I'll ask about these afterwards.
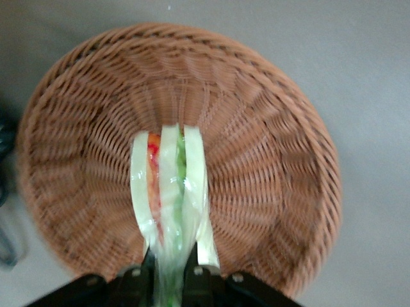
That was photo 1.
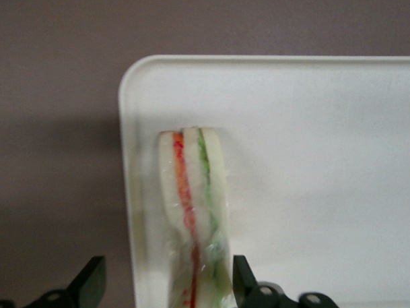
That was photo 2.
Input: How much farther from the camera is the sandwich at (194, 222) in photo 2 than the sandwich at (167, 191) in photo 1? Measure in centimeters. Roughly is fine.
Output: 3
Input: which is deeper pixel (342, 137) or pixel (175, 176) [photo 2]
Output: pixel (342, 137)
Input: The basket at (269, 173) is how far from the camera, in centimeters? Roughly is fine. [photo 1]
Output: 24
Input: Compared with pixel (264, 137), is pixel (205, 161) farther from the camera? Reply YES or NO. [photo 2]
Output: NO
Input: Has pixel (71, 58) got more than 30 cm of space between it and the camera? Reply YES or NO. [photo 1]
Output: NO
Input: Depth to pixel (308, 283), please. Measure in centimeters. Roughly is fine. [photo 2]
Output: 26
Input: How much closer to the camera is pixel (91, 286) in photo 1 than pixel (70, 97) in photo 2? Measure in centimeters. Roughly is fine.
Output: 12
